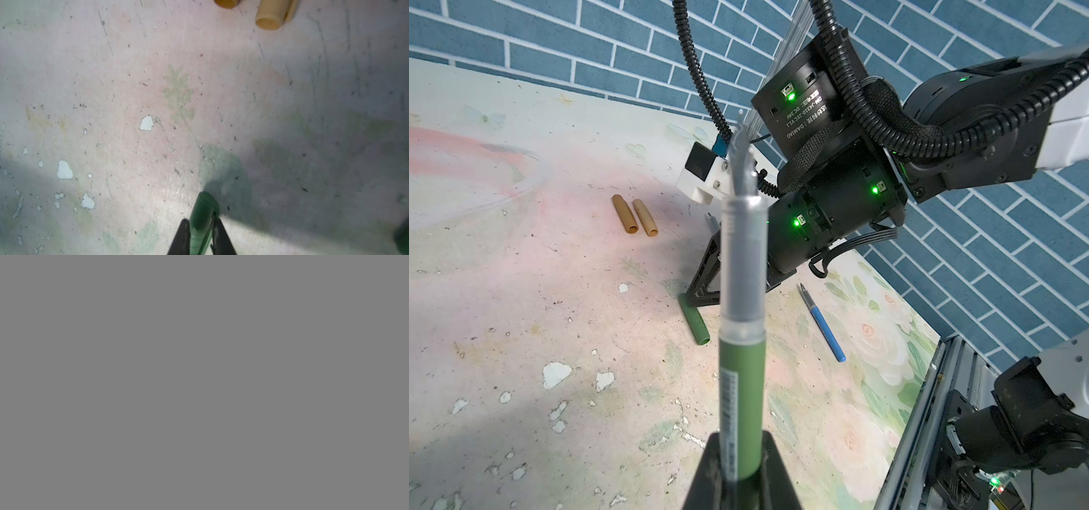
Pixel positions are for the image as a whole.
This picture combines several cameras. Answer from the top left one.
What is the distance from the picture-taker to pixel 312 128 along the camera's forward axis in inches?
3.48

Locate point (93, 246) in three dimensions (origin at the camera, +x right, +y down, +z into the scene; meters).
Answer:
(-0.105, 0.105, 0.143)

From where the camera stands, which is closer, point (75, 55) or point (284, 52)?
point (284, 52)

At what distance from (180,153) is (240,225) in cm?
5.9

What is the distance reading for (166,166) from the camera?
0.373 feet

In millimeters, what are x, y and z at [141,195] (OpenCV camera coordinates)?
(-49, 50, 122)

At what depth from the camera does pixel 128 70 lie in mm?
114

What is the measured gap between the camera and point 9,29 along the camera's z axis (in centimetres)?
14.2

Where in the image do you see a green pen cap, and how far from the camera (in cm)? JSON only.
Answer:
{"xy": [203, 211], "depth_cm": 10.0}

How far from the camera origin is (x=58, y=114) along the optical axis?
137 mm

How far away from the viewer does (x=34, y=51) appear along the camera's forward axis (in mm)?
137

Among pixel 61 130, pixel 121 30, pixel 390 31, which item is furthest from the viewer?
pixel 61 130

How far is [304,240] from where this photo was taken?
9.4 centimetres

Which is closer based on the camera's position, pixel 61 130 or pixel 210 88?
pixel 210 88

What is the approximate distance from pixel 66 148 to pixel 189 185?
0.118 metres

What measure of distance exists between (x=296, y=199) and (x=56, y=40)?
0.672 feet

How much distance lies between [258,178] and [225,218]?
3.5 cm

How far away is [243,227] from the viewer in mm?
103
